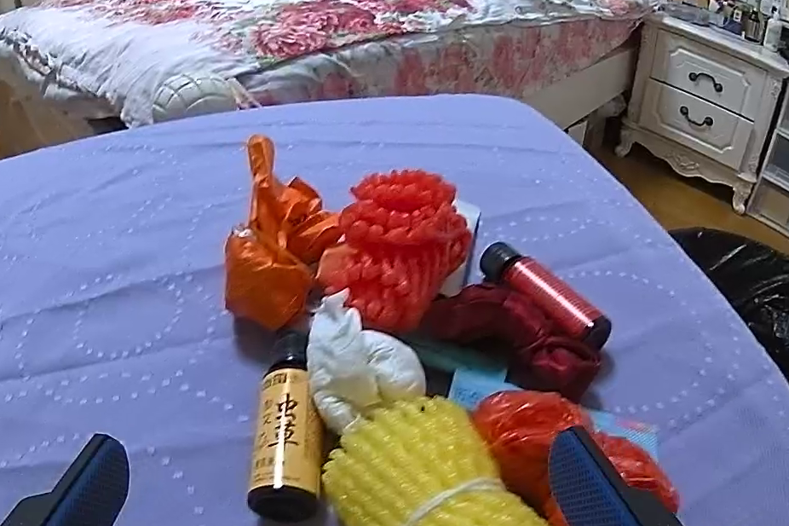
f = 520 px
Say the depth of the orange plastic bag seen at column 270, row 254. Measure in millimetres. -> around 215 mm
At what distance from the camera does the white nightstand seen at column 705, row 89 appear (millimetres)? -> around 1289 mm
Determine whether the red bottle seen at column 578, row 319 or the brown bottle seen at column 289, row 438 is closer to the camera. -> the brown bottle
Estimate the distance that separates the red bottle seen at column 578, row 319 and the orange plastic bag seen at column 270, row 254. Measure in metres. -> around 0.131 m
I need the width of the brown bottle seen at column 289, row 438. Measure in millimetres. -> around 22 mm
